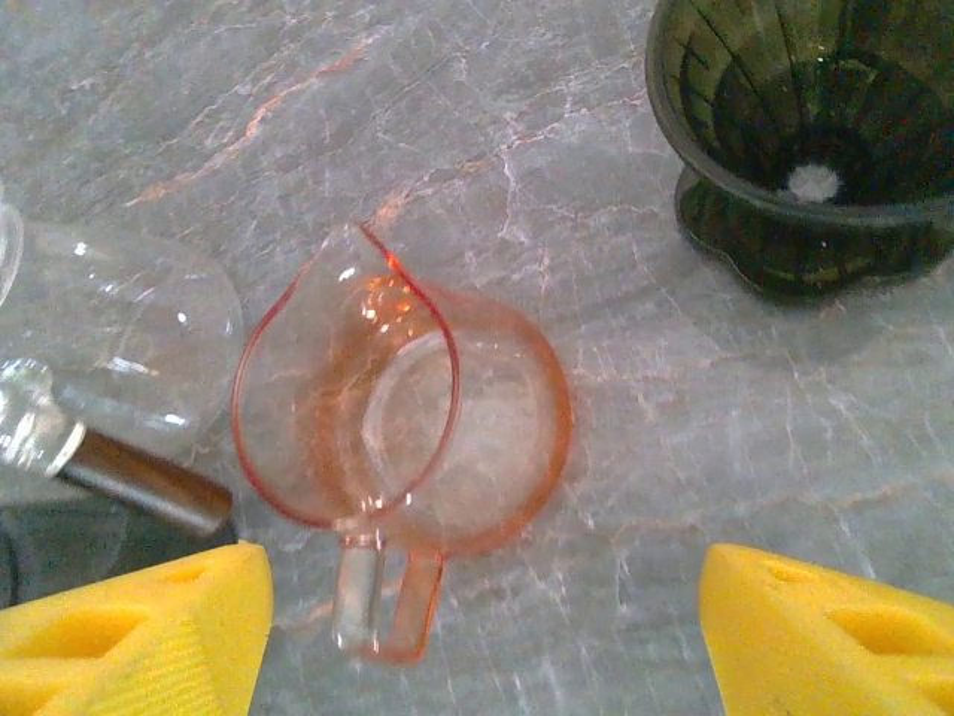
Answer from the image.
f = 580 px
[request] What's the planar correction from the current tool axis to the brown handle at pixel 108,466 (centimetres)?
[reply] Left 13.3 centimetres, down 5.3 centimetres
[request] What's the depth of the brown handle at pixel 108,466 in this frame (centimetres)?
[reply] 20.4 centimetres
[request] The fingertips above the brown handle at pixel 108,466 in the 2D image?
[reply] No
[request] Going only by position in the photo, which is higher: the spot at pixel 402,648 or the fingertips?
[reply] The fingertips
